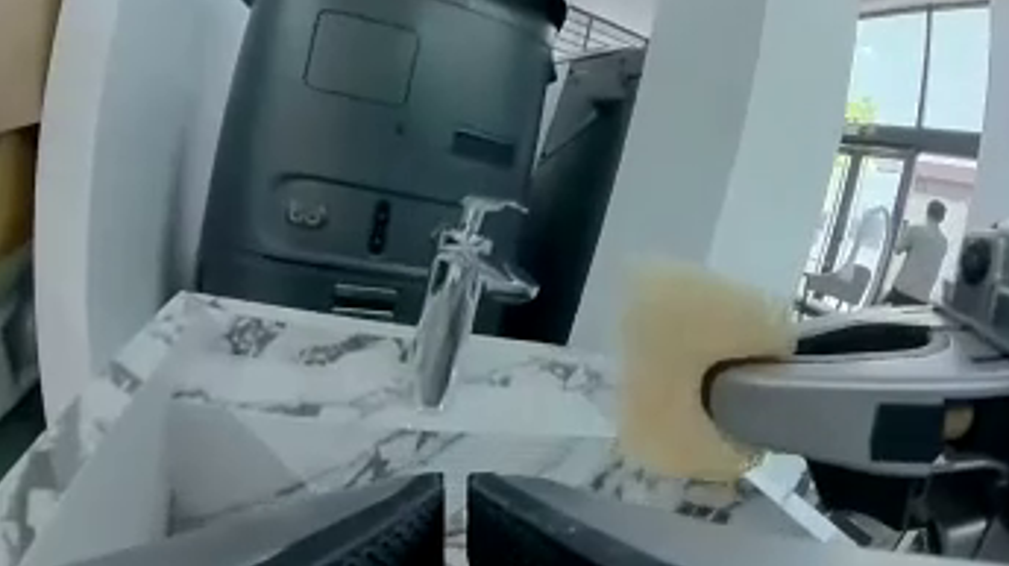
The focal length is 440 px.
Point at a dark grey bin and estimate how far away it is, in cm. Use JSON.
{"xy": [385, 101], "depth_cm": 66.7}
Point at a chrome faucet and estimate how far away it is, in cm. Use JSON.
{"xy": [461, 288], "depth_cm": 34.0}
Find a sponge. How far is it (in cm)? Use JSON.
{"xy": [684, 370], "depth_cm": 14.6}
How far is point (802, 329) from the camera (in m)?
0.149
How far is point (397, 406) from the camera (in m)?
0.352
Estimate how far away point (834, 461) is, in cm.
10.6
